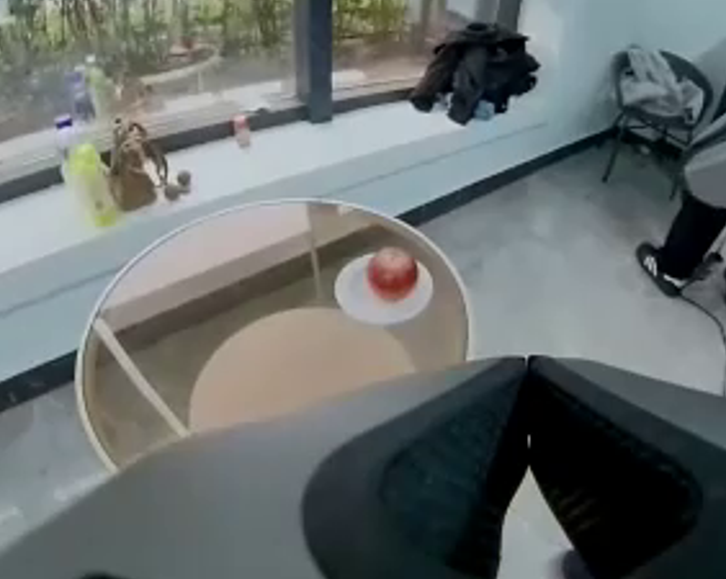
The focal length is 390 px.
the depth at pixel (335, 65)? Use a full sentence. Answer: In this image, the depth of pixel (335, 65) is roughly 4.6 ft.
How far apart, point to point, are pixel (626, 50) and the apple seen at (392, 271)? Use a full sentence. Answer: As the crow flies, pixel (626, 50) to the apple seen at (392, 271) is 7.4 ft.
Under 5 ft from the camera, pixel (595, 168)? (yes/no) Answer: no
